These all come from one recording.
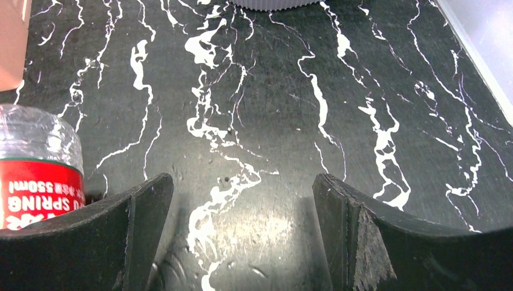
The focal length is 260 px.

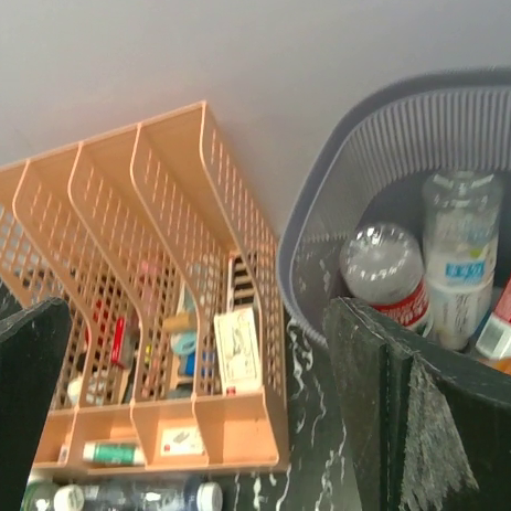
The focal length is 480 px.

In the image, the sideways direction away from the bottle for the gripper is left.
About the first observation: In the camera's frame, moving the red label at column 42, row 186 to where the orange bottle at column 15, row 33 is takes 96 mm to the left, 111 mm up and 90 mm forward.
